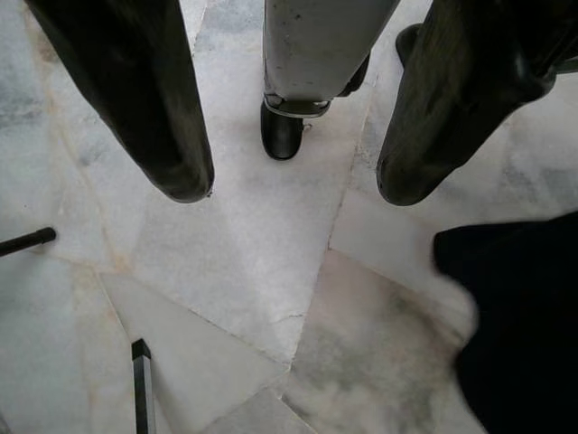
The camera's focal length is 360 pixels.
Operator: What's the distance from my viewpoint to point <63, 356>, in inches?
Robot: 24.0in from the camera.
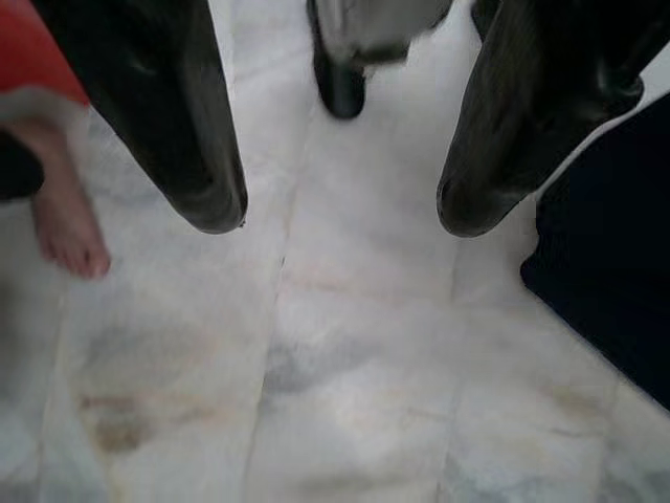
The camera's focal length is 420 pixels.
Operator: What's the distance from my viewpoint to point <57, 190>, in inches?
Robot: 21.5in from the camera.
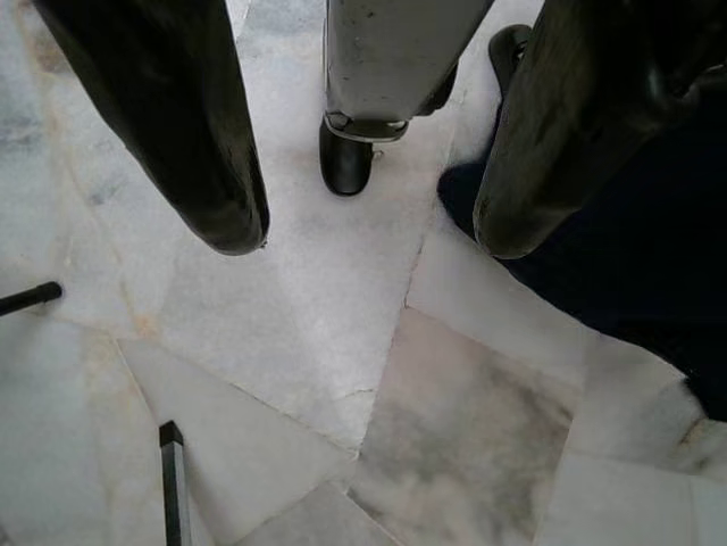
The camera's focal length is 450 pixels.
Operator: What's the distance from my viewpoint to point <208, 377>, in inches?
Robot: 23.8in from the camera.
